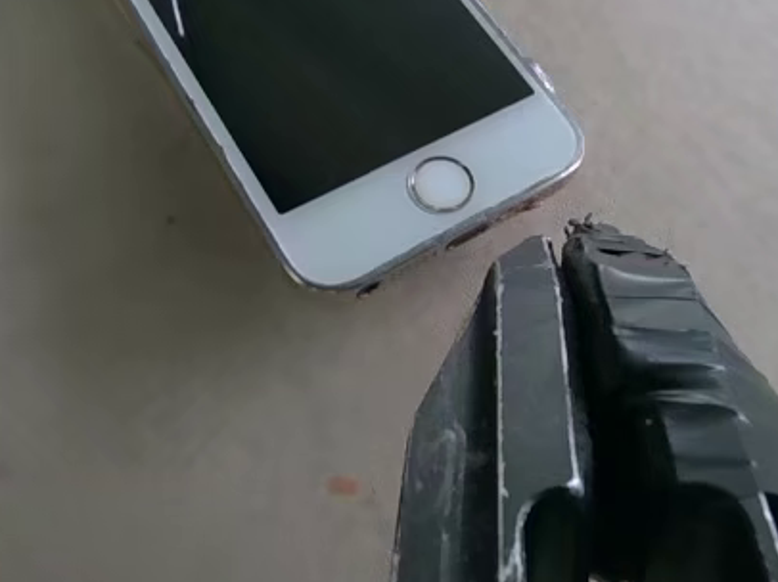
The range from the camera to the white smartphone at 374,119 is 13.3 centimetres.
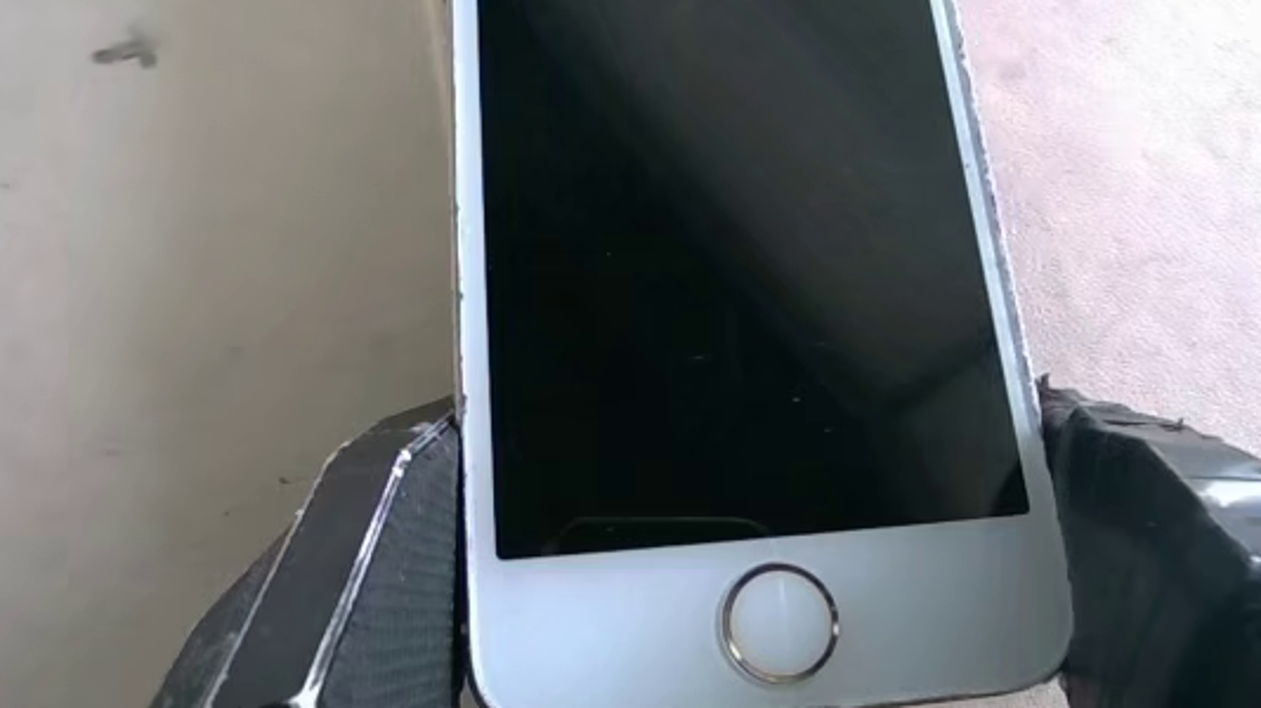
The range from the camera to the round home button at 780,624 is 8.4 centimetres.
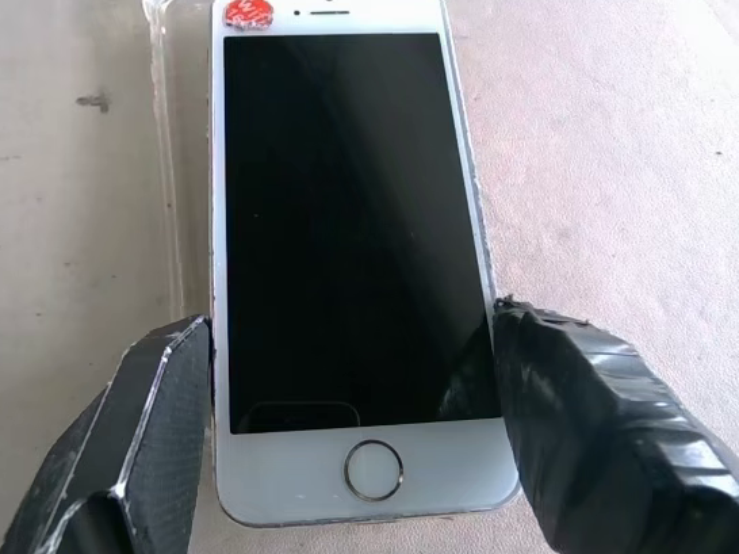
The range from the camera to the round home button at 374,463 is 9.2 centimetres.
